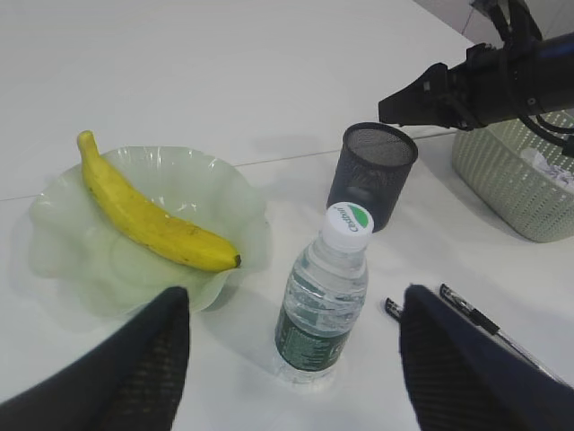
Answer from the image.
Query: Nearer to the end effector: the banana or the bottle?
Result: The bottle.
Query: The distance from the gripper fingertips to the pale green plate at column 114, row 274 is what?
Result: Around 13.9 in.
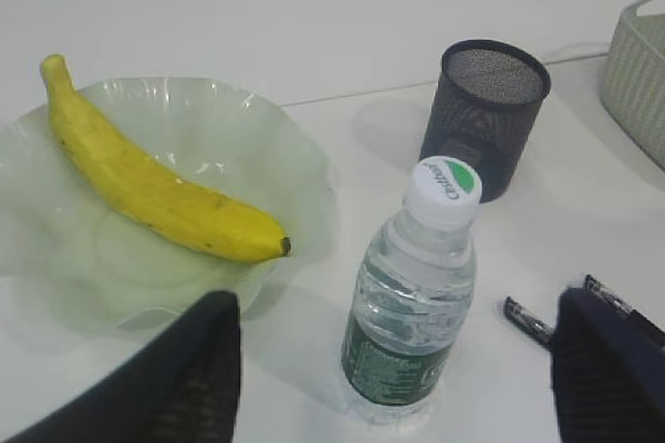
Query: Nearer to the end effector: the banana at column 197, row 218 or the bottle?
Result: The bottle.
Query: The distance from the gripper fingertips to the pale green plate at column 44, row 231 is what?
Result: Around 14.6 in.
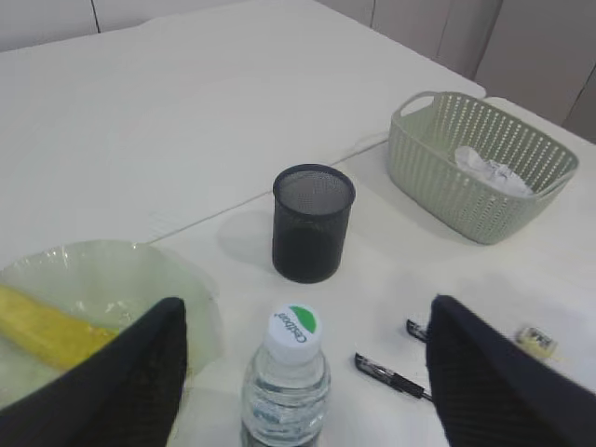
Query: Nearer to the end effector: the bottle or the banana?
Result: The bottle.
